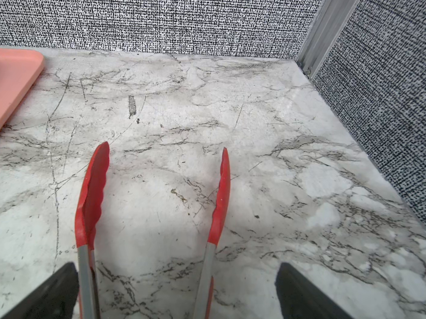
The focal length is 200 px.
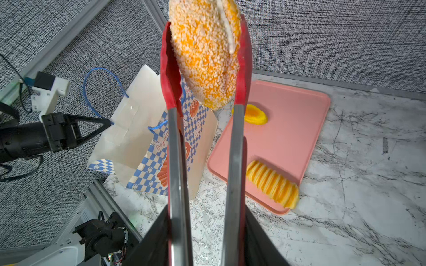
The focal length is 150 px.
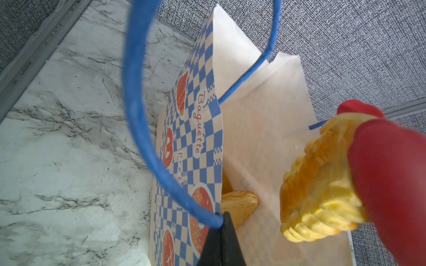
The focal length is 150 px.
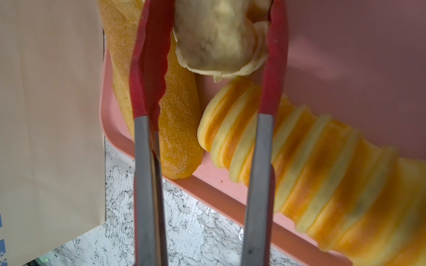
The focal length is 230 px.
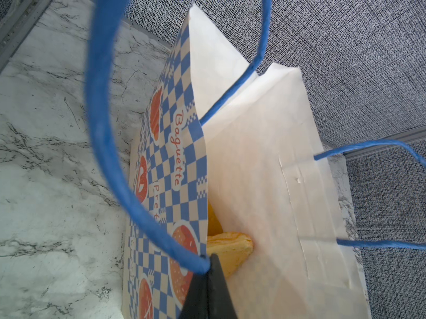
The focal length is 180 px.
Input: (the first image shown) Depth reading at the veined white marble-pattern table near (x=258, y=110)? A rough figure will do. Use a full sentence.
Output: In camera coordinates, the veined white marble-pattern table near (x=258, y=110) has a depth of 301 mm.
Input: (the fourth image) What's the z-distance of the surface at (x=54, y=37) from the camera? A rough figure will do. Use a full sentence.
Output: The z-distance from the camera to the surface at (x=54, y=37) is 208 mm.
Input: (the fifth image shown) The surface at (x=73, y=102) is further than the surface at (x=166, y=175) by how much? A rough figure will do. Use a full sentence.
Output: The surface at (x=73, y=102) is farther from the camera than the surface at (x=166, y=175) by 193 mm.
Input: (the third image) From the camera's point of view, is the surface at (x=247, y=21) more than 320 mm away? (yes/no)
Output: yes
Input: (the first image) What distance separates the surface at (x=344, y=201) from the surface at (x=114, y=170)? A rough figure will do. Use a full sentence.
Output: The surface at (x=344, y=201) and the surface at (x=114, y=170) sit about 234 mm from each other.
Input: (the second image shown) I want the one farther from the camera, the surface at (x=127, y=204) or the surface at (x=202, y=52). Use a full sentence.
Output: Of the surface at (x=127, y=204) and the surface at (x=202, y=52), the more remote from the camera is the surface at (x=127, y=204).
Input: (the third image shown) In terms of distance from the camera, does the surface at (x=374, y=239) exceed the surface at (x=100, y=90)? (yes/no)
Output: yes
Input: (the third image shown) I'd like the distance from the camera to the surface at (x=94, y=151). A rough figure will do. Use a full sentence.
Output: The distance from the camera to the surface at (x=94, y=151) is 279 mm.
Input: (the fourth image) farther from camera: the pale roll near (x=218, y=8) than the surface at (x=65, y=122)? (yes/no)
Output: no
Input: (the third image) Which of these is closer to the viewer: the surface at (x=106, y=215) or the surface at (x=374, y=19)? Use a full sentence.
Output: Of the surface at (x=106, y=215) and the surface at (x=374, y=19), the one in front from the camera's view is the surface at (x=106, y=215).
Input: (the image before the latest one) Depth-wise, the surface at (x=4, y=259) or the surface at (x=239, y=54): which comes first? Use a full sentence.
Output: Of the surface at (x=239, y=54) and the surface at (x=4, y=259), the one nearer the lens is the surface at (x=239, y=54).
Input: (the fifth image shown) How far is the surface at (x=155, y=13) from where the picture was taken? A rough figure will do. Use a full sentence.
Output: The surface at (x=155, y=13) has a depth from the camera of 426 mm.
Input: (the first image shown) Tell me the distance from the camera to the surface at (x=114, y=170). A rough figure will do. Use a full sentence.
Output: The distance from the camera to the surface at (x=114, y=170) is 195 mm.
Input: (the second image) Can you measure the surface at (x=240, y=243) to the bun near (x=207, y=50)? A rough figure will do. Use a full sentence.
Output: The segment joining the surface at (x=240, y=243) and the bun near (x=207, y=50) has a length of 108 mm.
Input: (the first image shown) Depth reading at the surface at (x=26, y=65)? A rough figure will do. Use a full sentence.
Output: The depth of the surface at (x=26, y=65) is 264 mm.
